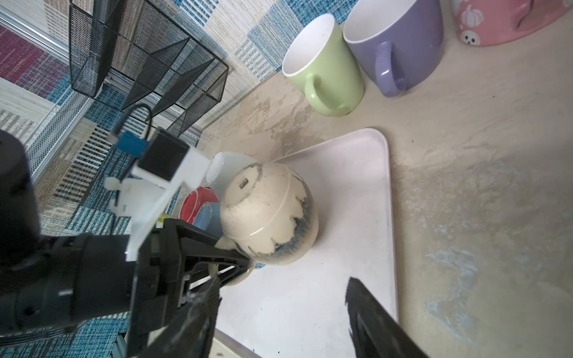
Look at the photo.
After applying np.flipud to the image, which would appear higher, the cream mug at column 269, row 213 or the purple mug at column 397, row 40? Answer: the cream mug
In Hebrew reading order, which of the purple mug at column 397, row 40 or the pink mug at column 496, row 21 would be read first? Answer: the pink mug
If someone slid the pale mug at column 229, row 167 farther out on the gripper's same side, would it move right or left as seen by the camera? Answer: left
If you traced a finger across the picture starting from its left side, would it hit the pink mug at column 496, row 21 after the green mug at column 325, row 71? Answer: yes
